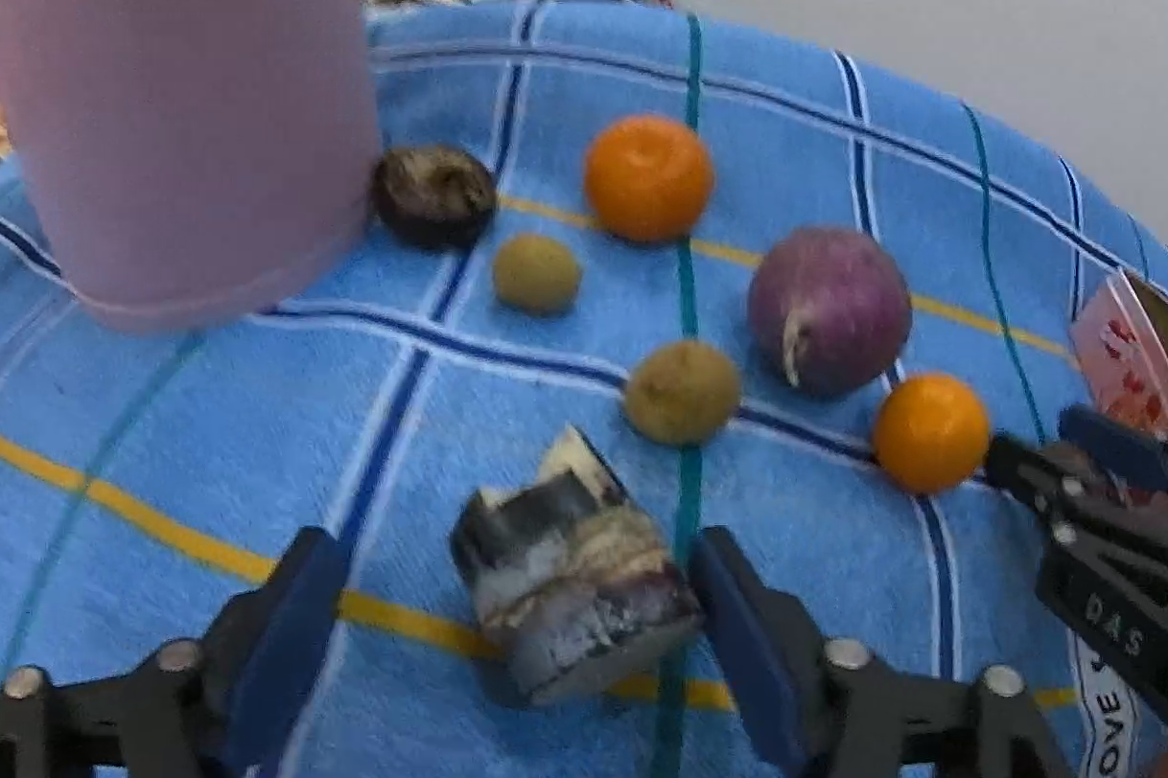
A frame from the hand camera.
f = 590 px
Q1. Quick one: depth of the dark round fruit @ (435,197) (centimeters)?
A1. 18.5 centimeters

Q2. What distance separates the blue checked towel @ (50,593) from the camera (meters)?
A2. 0.109 meters

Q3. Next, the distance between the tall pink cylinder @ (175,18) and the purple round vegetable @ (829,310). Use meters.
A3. 0.186 meters

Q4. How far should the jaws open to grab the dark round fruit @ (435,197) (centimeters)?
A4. 4.3 centimeters

